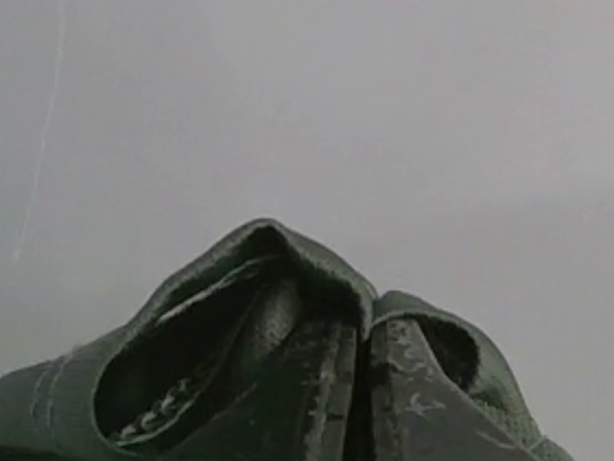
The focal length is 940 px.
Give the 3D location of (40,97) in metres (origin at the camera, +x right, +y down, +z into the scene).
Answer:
(-0.179, -0.091, 0.648)

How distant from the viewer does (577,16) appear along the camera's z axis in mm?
625

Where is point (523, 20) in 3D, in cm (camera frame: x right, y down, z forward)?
(14.8, -14.3, 62.6)

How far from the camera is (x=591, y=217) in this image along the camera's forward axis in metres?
0.702

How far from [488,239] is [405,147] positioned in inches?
4.00

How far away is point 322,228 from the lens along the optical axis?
2.299 ft

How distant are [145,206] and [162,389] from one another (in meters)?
0.559

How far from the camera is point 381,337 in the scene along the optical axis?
125mm

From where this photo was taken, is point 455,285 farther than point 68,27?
Yes

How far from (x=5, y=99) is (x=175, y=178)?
12.6 cm

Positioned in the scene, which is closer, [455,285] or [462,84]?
[462,84]

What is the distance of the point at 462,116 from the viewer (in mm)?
660

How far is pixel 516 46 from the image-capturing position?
0.635 meters

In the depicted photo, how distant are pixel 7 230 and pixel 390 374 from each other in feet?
2.061

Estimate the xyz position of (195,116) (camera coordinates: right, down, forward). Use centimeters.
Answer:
(-7.6, -7.9, 65.7)

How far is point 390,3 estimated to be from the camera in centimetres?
61.9

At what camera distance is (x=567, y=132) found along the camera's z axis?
66.6cm

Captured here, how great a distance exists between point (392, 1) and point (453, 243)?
0.636ft

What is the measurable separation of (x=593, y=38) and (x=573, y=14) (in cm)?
2.3

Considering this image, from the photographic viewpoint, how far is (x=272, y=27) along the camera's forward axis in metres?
0.626
